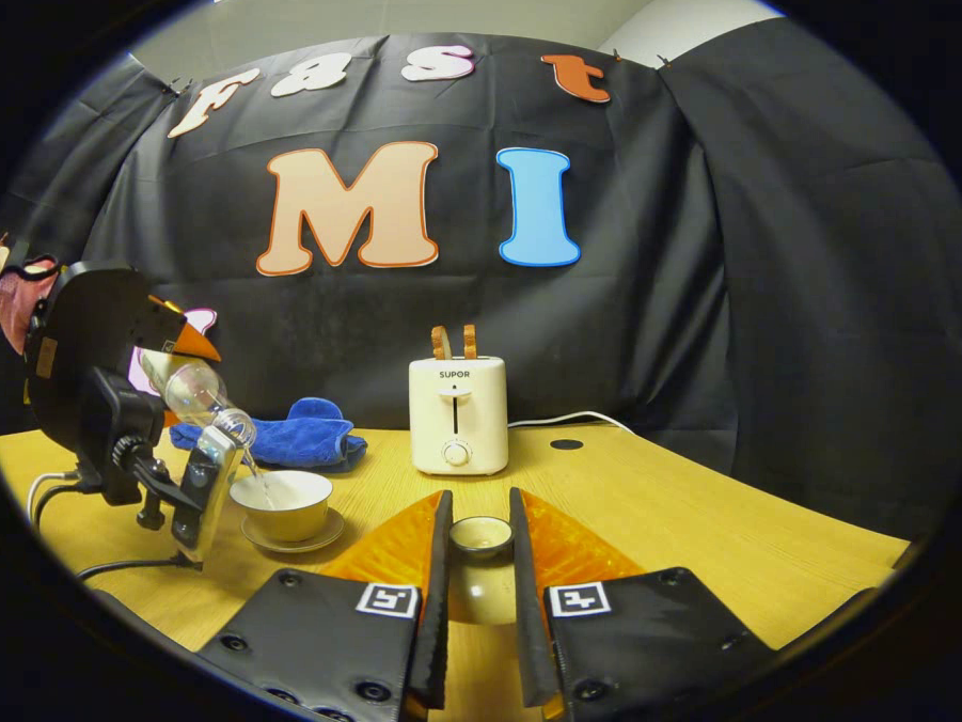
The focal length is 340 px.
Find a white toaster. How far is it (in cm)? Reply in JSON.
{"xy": [458, 387], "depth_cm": 40.9}
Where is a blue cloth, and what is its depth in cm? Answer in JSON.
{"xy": [306, 442], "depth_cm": 41.4}
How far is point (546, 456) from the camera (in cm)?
49.0
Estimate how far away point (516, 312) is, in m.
0.663
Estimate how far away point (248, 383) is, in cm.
61.2
